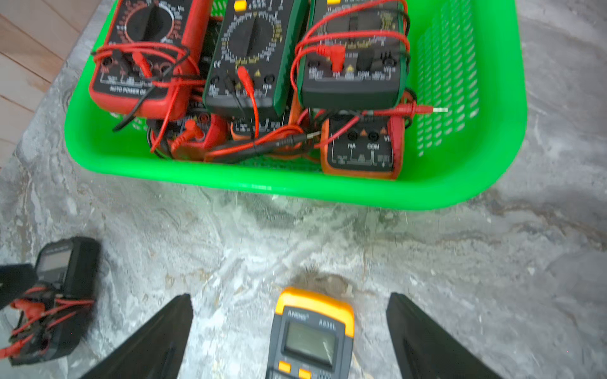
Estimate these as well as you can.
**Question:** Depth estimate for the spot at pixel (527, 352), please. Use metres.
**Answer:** About 0.171 metres.

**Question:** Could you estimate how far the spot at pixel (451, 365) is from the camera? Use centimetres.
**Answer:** About 6.2 centimetres.

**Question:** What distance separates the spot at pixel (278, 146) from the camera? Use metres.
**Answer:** About 0.200 metres.

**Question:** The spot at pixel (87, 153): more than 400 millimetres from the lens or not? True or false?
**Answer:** False.

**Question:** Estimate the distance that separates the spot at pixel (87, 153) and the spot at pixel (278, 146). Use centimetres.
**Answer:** About 17.7 centimetres.

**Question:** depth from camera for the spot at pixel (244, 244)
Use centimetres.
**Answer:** About 24.3 centimetres.

